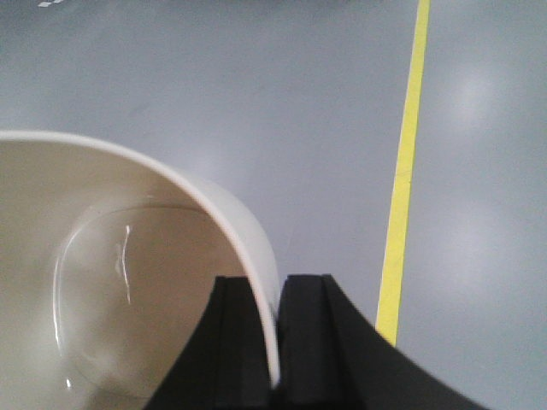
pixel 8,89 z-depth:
1.9 m.
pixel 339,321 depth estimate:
0.1 m.
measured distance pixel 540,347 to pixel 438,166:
0.6 m.
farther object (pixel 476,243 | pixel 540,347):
Pixel 476,243.
